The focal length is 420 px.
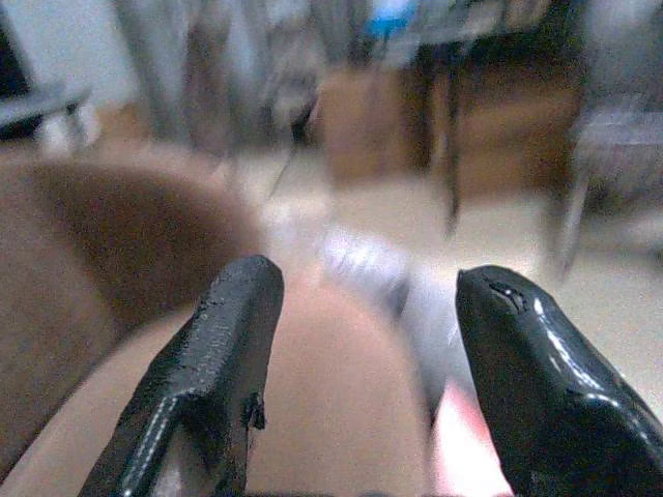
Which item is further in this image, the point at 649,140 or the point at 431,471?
the point at 649,140

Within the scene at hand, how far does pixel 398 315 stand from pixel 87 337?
507 mm

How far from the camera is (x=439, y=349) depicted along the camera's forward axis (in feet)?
1.986

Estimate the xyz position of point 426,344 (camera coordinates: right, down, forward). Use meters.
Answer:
(0.137, 0.139, 0.629)

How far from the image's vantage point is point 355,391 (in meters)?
0.549

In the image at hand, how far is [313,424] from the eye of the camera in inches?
19.46

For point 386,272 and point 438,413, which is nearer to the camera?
point 438,413

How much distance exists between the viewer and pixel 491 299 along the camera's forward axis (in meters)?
0.081

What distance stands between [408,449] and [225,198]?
1.751 ft

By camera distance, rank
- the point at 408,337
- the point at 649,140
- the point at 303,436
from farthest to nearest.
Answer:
the point at 649,140 → the point at 408,337 → the point at 303,436

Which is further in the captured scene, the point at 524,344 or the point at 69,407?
the point at 69,407

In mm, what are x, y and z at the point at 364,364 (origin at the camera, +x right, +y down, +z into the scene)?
(42, 161, 597)

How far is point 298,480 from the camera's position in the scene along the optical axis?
16.90 inches

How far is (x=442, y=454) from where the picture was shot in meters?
0.498

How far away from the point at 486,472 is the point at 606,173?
2.794 ft

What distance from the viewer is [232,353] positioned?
6.5cm

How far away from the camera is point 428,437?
52.4 cm

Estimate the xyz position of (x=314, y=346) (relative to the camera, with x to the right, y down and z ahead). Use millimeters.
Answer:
(-29, 140, 623)

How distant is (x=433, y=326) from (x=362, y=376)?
14.3cm

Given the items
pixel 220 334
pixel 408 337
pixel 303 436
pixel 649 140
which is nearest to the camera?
pixel 220 334

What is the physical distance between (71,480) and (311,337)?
0.333m

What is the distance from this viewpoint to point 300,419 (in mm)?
498

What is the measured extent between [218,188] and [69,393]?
0.407 m
